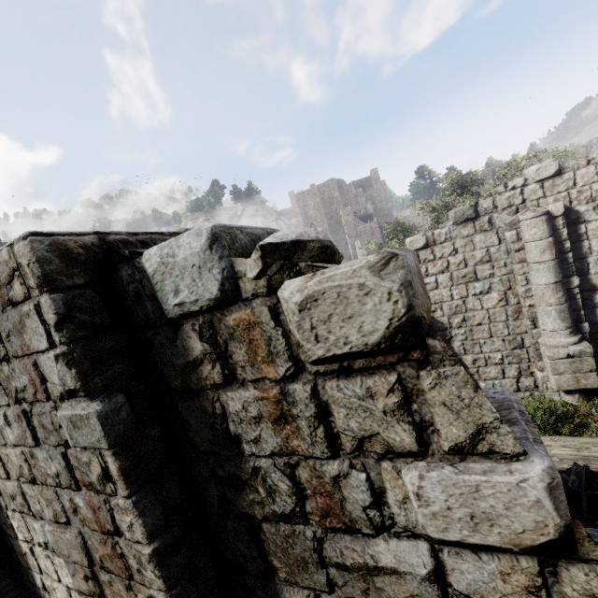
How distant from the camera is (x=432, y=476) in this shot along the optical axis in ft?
4.49

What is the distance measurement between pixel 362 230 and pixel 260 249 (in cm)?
5800

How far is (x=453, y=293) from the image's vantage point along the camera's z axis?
9.73m

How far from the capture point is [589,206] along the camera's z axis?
26.2 feet

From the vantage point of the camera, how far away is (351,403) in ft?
4.99

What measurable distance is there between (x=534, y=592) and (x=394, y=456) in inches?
32.2

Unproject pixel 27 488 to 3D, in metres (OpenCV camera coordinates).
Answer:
(-3.15, 2.19, 3.46)

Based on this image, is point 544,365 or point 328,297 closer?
point 328,297

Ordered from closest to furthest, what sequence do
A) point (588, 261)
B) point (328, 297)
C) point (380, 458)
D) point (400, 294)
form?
point (400, 294) → point (328, 297) → point (380, 458) → point (588, 261)

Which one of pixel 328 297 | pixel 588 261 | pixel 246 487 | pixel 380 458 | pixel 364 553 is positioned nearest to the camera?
pixel 328 297

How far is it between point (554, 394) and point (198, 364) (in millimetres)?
11094

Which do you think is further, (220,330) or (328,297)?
(220,330)

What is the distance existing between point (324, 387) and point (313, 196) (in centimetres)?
6837

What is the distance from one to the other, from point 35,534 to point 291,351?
4.66 meters

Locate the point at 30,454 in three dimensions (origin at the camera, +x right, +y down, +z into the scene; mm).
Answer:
(-2029, 1175, 2258)

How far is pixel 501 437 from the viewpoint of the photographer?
4.17 ft

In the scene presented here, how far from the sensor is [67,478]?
210 cm

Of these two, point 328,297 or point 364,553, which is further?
point 364,553

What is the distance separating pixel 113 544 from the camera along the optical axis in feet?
6.67

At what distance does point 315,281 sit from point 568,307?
32.7 feet

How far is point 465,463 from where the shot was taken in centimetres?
134

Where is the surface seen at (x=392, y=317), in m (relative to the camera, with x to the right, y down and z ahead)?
(0.41, 0.08, 1.31)

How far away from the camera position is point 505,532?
1.29 m
